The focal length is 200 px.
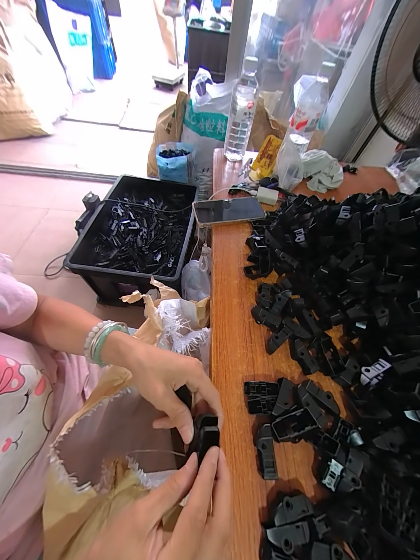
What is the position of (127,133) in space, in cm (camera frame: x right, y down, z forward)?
(-82.9, -146.1, 195.7)

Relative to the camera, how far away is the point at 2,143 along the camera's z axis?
154.3 centimetres

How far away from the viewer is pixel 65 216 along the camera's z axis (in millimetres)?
1209

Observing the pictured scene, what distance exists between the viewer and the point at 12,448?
0.220 m

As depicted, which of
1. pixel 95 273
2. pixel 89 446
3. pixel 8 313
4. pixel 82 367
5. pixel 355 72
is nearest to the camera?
pixel 8 313

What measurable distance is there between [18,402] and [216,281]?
304 mm

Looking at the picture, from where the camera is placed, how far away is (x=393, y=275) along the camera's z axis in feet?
1.032

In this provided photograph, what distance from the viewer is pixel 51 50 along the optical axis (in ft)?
5.641

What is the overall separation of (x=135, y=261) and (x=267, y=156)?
575 mm

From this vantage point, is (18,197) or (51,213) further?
(18,197)

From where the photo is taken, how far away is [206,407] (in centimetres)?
21.3

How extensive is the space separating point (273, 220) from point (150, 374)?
400mm

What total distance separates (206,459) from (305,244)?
343mm

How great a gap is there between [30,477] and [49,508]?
62 millimetres

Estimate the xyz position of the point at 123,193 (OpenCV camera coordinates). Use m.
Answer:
(-0.437, -0.439, 0.990)

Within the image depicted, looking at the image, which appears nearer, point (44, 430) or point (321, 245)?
point (44, 430)

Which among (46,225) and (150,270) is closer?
(150,270)

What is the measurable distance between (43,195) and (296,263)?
183.8 cm

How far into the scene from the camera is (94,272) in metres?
0.691

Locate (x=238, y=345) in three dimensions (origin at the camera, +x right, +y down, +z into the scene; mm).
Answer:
(45, 103, 308)

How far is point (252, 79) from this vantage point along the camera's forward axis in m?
0.441

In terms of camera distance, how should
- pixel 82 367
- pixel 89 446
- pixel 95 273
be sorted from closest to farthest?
pixel 89 446 → pixel 82 367 → pixel 95 273

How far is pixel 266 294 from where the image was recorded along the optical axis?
335 mm
